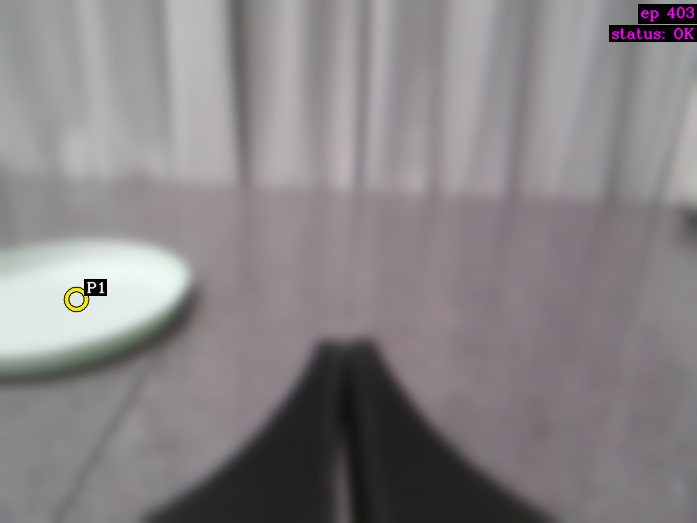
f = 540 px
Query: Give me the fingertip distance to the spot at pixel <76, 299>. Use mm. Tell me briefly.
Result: The spot at pixel <76, 299> lies roughly 353 mm from the fingertips.
